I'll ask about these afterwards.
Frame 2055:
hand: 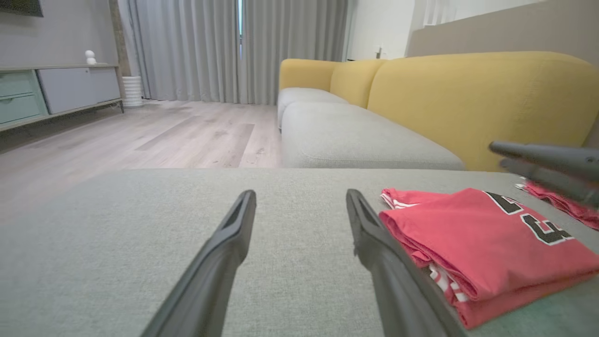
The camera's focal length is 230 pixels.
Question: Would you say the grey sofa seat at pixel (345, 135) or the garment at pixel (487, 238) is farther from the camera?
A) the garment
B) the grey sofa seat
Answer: B) the grey sofa seat

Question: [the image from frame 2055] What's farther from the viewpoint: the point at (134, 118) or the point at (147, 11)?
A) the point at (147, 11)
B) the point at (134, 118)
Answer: A) the point at (147, 11)

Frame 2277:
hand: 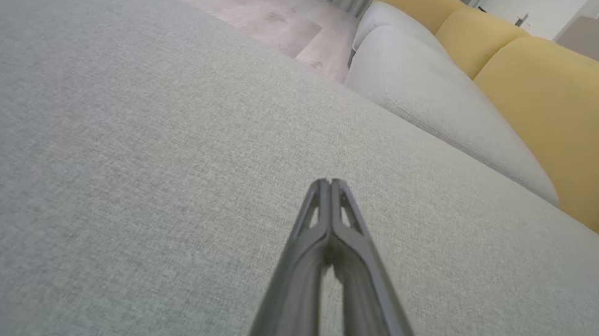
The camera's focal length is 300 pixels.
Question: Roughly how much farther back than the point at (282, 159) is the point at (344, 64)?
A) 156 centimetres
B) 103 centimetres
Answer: A) 156 centimetres

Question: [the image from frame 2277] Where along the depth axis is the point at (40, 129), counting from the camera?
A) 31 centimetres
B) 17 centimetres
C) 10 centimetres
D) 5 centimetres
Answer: B) 17 centimetres

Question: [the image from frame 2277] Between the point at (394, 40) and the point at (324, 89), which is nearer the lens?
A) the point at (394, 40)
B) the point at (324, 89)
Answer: B) the point at (324, 89)

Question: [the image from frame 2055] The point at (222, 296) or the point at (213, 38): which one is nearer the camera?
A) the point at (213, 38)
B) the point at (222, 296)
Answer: B) the point at (222, 296)

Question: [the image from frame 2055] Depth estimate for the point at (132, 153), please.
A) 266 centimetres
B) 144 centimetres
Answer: B) 144 centimetres

